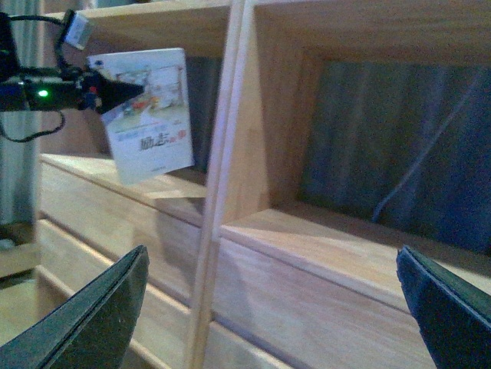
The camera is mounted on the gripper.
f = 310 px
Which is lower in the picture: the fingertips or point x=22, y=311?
point x=22, y=311

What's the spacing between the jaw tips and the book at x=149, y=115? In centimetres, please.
44.7

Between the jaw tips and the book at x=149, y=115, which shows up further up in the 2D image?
the book at x=149, y=115

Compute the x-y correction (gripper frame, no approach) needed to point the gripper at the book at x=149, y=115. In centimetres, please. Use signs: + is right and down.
(-16.5, 7.6)

